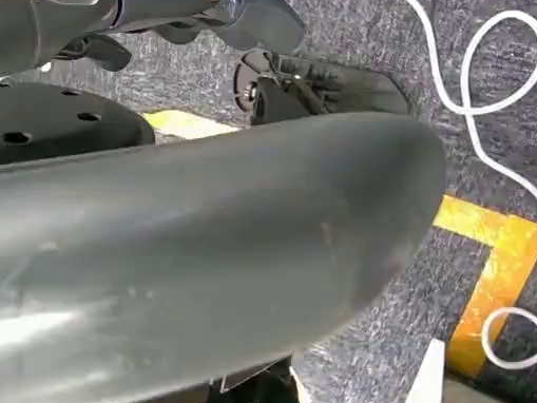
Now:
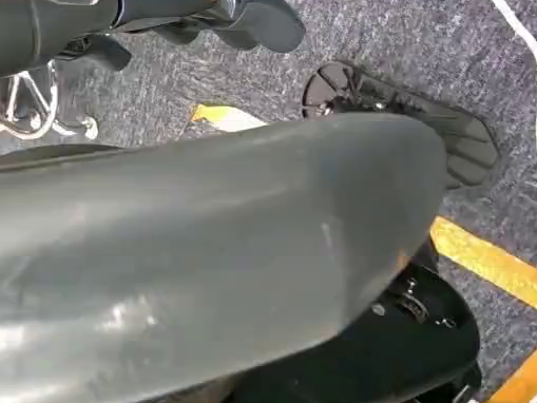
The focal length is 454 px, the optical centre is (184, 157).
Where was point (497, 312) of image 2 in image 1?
[440, 250]
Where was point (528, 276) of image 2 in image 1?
[457, 210]
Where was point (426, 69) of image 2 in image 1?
[334, 40]
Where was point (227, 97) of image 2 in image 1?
[167, 102]
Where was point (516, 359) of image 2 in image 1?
[465, 291]
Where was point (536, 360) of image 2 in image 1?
[482, 287]
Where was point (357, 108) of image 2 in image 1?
[281, 85]
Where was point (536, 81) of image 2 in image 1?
[424, 33]
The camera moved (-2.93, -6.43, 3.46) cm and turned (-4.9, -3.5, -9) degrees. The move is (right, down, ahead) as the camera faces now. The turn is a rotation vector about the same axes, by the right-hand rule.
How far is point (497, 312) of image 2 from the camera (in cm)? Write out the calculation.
In image 1: (440, 250)
Lens distortion: small
With the camera's turn undone = (440, 250) rotated by (4.9, 3.5, 9) degrees = (458, 254)
Disparity in y = 254 - 312 = -58 px
Pixels from centre = 254 - 157 = 97 px
Depth = (focal length · move down - pixels from centre · move ahead) / disparity = (454 · (-6.43) - 97 · 3.46) / (-58) = (-2919.22 - 335.62) / (-58) = -3254.84 / (-58) = 56.1 cm
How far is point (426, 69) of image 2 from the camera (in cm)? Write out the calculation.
In image 1: (334, 40)
Lens distortion: small
With the camera's turn undone = (334, 40) rotated by (4.9, 3.5, 9) degrees = (390, 23)
Disparity in y = 23 - 69 = -46 px
Pixels from centre = 23 - 157 = -134 px
Depth = (focal length · move down - pixels from centre · move ahead) / disparity = (454 · (-6.43) - (-134) · 3.46) / (-46) = (-2919.22 - (-463.64)) / (-46) = -2455.58 / (-46) = 53.4 cm
